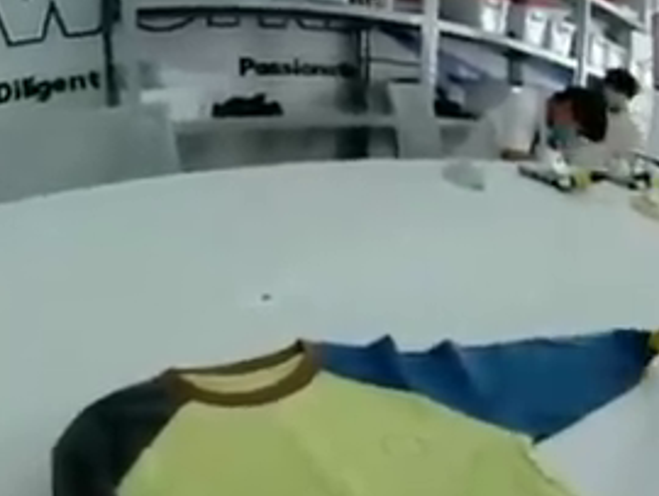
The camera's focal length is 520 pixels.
distance from camera to the brown collar at pixel (245, 377): 13.6 in.
point-to-point distance the blue sleeve at pixel (494, 377)–point (274, 460): 7.6 in.
distance from camera to the white table at pixel (30, 296): 16.8 in.
